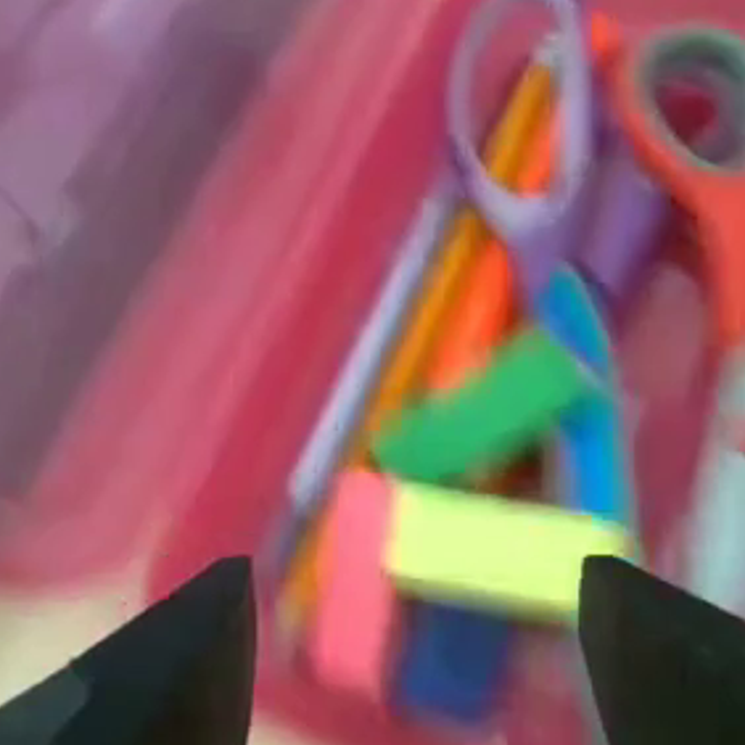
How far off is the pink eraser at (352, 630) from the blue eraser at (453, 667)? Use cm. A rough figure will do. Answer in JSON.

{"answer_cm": 2}

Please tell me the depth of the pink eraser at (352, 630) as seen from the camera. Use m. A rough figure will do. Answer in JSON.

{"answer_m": 0.18}

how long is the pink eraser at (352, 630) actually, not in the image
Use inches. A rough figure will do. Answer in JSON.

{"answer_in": 2}

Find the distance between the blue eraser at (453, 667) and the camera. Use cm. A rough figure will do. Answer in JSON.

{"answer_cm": 18}

